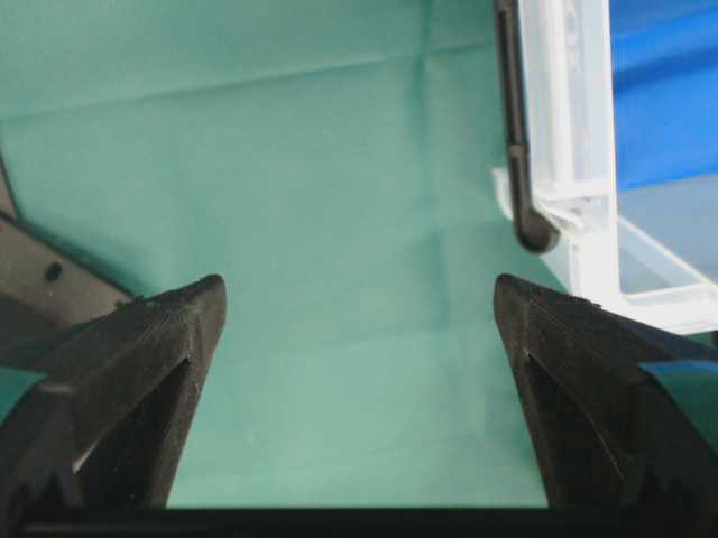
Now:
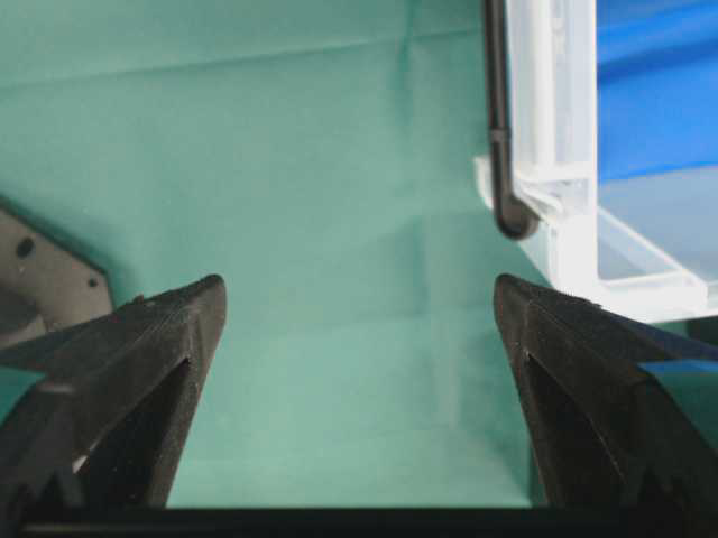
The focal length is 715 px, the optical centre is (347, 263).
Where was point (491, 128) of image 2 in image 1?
[509, 143]
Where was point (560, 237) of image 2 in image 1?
[581, 251]
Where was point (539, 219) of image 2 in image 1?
[559, 233]
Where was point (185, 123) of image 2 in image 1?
[206, 145]
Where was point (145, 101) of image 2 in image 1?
[165, 125]
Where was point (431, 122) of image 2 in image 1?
[448, 136]
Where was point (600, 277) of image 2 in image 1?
[623, 290]
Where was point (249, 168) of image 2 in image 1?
[270, 187]
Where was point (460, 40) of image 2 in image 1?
[475, 54]
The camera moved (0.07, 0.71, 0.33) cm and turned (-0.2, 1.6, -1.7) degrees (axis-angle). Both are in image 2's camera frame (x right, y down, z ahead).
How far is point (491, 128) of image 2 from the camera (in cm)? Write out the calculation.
In image 1: (509, 143)
Lens distortion: small
Corrected for the turn = (509, 143) rotated by (0.2, -1.6, 1.7) degrees = (492, 146)
Parallax in y = 146 − 128 = 18 px
Pixels from centre = 146 − 263 = -117 px
Depth = (focal length × move down − pixels from centre × move ahead) ÷ parallax = (715 × 0.71 − (-117) × 0.33) ÷ 18 = (507.65 − (-38.61)) ÷ 18 = 546.26 ÷ 18 = 30.3 cm
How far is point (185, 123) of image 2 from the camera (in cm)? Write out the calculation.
In image 1: (206, 145)
Lens distortion: small
Corrected for the turn = (206, 145) rotated by (0.2, -1.6, 1.7) degrees = (189, 137)
Parallax in y = 137 − 123 = 14 px
Pixels from centre = 137 − 263 = -126 px
Depth = (focal length × move down − pixels from centre × move ahead) ÷ parallax = (715 × 0.71 − (-126) × 0.33) ÷ 14 = (507.65 − (-41.58)) ÷ 14 = 549.23 ÷ 14 = 39.2 cm
